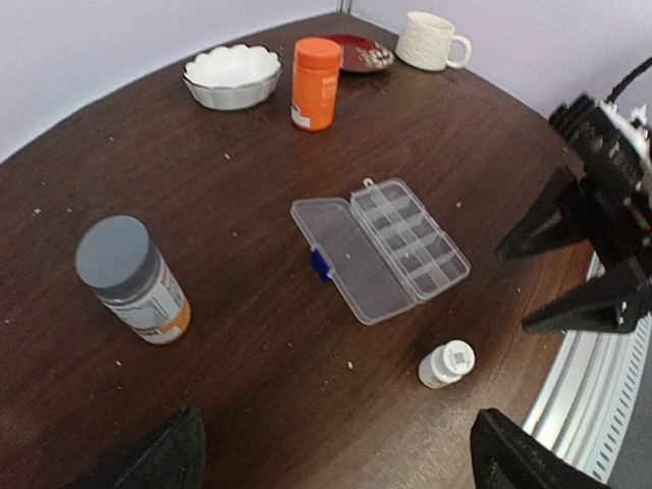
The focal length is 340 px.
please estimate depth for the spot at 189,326 26.6 cm
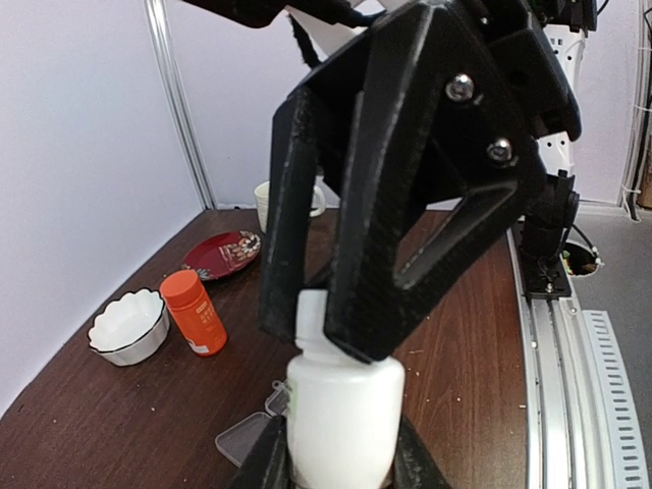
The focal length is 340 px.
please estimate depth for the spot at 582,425 25.0 cm
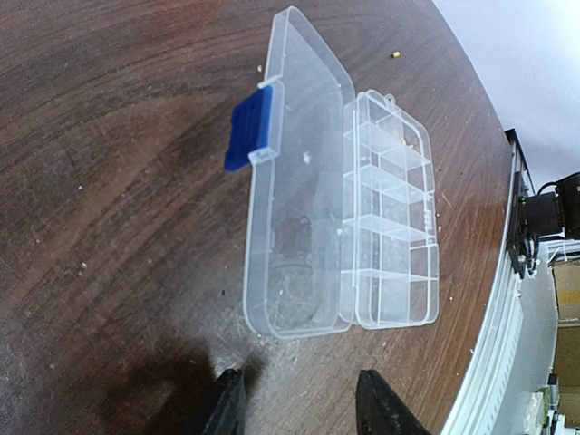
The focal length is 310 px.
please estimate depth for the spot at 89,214 8.5 cm
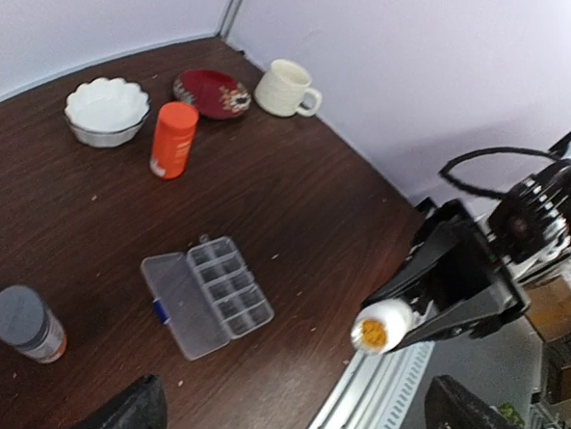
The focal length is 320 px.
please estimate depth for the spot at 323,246 52.0 cm
